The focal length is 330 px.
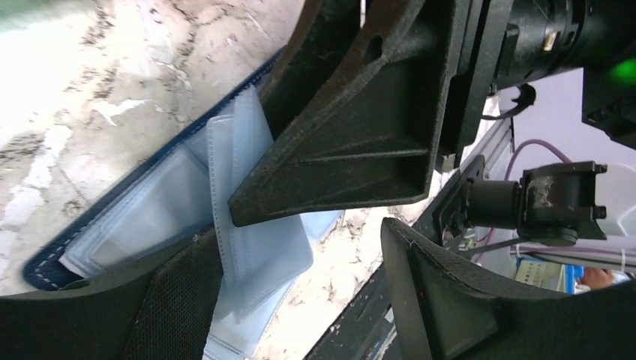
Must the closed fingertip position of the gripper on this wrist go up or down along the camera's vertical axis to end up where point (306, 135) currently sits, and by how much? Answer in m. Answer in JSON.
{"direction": "up", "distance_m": 0.035}

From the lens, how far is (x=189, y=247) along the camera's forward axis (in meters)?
0.10

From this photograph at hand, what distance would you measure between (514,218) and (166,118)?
0.39 meters

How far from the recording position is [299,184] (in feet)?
0.41

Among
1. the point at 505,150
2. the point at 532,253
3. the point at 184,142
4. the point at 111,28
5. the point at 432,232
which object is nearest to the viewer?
the point at 111,28

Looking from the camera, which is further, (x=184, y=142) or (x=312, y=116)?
(x=184, y=142)

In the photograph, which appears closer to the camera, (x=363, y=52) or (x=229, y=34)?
(x=363, y=52)

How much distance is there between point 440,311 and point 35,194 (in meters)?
0.13

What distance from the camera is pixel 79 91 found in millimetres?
114

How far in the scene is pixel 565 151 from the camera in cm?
61.1

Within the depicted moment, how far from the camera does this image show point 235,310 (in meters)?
0.15

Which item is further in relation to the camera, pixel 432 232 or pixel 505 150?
pixel 505 150

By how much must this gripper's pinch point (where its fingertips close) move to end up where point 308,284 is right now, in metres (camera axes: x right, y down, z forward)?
(-0.001, 0.047, 0.063)

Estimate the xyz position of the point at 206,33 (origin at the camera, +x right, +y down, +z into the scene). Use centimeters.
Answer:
(-5.4, -7.1, 15.1)

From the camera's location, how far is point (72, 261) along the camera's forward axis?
11.5 centimetres

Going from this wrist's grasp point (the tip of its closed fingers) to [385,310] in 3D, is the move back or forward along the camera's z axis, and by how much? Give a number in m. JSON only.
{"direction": "forward", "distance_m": 0.147}

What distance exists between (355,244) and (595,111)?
16.7 centimetres

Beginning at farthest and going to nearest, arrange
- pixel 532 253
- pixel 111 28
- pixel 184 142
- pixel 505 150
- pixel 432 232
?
1. pixel 532 253
2. pixel 505 150
3. pixel 432 232
4. pixel 184 142
5. pixel 111 28

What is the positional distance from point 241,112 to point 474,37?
0.272 feet

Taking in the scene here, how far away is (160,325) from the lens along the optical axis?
8.1cm

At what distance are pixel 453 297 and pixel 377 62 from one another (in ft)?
0.23

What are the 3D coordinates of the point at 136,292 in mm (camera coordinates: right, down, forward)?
(-41, 24, 71)

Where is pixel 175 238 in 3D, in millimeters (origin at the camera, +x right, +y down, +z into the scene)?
(-64, 24, 142)

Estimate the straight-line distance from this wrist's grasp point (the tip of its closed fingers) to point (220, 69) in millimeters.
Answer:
86

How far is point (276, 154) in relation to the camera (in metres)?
0.12

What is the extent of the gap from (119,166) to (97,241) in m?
0.03

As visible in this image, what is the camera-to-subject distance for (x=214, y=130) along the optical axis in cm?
11.7
